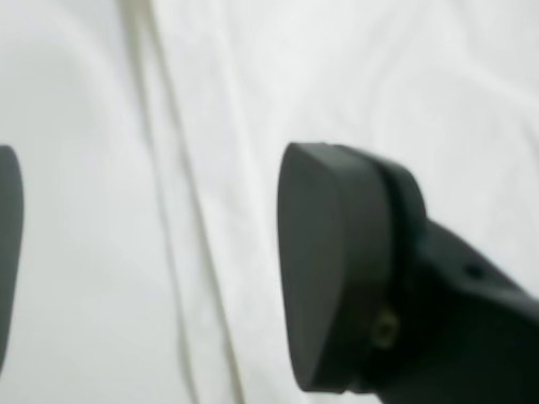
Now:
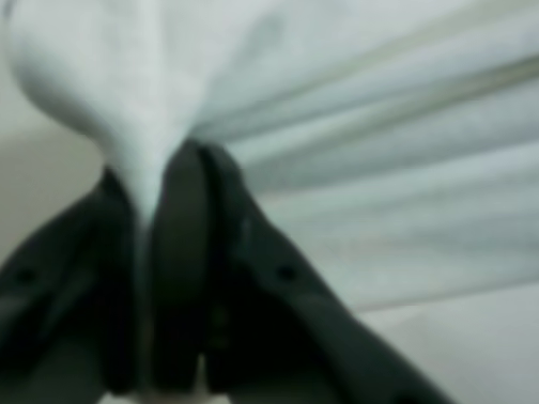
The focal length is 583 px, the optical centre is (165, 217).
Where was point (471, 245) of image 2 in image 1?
hidden
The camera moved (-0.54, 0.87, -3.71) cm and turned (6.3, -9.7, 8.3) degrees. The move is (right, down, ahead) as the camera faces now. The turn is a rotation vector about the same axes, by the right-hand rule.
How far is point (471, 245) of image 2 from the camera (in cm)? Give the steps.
In image 1: hidden, so can't triangulate
Estimated depth: about 19.6 cm
